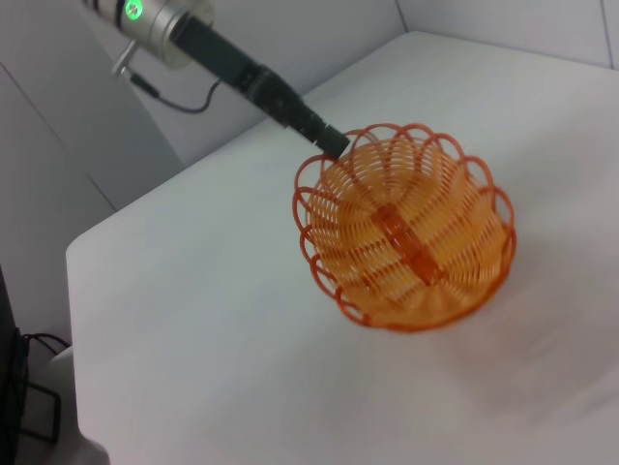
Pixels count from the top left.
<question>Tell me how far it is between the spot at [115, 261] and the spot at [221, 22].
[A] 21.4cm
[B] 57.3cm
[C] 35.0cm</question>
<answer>[C] 35.0cm</answer>
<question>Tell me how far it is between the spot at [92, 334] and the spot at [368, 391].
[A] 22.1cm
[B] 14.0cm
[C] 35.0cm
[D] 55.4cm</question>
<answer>[C] 35.0cm</answer>
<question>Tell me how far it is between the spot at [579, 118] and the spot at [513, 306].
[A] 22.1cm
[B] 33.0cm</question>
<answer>[A] 22.1cm</answer>
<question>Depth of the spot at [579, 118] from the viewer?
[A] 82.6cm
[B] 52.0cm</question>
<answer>[B] 52.0cm</answer>
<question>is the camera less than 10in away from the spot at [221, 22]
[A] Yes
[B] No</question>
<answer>[B] No</answer>
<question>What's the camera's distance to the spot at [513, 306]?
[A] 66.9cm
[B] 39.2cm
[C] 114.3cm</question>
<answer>[B] 39.2cm</answer>
